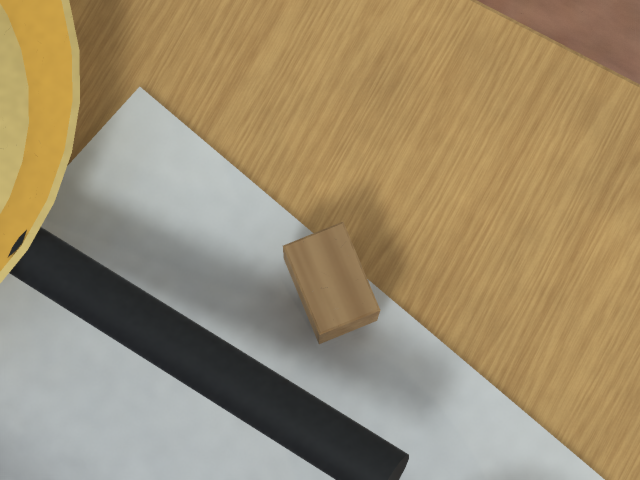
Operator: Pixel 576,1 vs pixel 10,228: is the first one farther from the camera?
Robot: yes
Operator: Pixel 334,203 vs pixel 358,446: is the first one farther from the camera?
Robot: yes
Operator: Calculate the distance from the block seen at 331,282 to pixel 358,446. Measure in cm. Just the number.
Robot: 7.5
